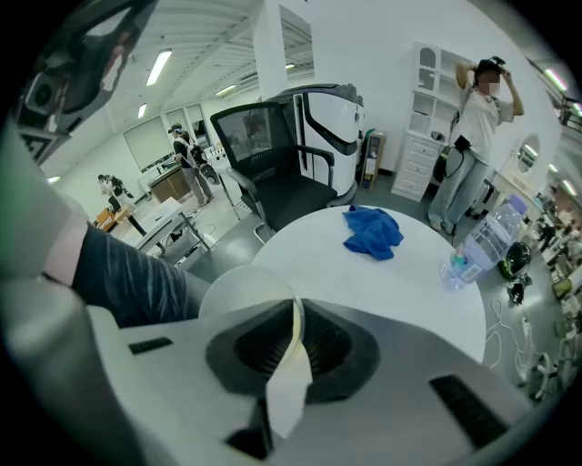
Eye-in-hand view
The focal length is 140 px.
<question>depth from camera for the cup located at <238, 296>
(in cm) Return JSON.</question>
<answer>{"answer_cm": 12.9}</answer>
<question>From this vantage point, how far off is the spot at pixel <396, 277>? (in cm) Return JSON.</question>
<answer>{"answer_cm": 20.7}</answer>
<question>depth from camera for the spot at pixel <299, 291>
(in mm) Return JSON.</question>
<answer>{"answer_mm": 214}</answer>
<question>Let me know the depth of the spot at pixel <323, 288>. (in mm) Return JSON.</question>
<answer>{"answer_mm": 213}</answer>
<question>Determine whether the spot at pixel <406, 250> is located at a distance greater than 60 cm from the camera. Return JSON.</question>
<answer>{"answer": false}</answer>
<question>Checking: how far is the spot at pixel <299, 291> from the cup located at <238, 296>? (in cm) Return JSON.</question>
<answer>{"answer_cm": 11.2}</answer>
